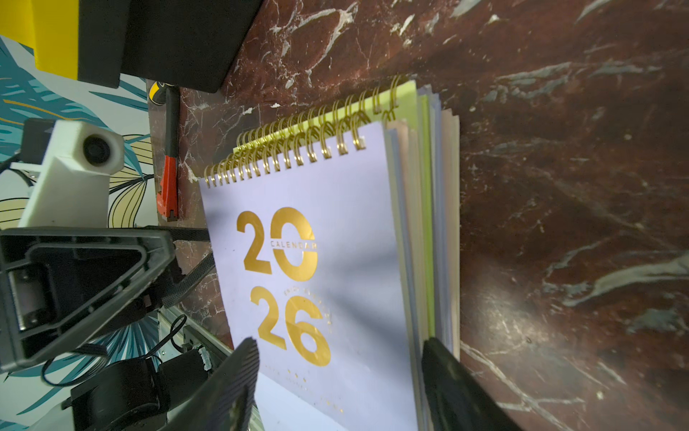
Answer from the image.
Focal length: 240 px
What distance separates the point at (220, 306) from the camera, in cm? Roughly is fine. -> 37
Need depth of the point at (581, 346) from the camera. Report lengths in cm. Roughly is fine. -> 11
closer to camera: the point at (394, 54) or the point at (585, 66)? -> point at (585, 66)
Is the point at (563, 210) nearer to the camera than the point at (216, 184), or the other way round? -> point at (563, 210)
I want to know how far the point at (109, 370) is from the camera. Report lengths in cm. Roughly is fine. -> 31
